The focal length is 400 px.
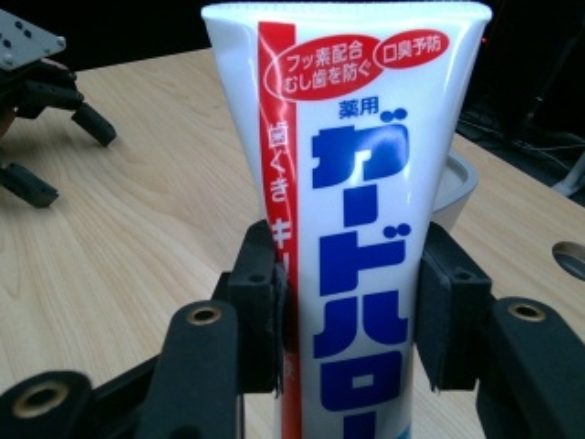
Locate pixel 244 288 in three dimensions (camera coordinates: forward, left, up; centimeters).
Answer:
(7.2, 0.9, -1.2)

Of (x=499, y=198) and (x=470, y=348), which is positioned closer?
(x=470, y=348)

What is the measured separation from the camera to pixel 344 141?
0.074 meters

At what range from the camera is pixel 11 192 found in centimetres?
34.6

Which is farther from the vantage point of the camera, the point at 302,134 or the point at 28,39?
the point at 28,39

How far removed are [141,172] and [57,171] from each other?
7.4 centimetres

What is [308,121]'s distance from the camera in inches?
2.89

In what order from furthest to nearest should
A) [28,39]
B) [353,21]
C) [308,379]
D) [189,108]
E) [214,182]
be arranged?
[189,108] > [214,182] > [28,39] > [308,379] > [353,21]

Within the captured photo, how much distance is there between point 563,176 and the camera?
5.302 ft

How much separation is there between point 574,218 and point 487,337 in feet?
1.345

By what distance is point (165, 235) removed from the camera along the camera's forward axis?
0.328 meters

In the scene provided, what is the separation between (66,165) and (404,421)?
15.15 inches

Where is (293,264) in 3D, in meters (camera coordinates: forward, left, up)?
(0.082, 0.000, -0.009)

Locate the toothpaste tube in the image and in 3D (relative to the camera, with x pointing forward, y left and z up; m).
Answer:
(361, 211), at (0.078, -0.014, 0.002)

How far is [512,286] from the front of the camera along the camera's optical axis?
0.319 metres

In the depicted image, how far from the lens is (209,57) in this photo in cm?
58.0

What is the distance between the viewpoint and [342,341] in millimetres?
86
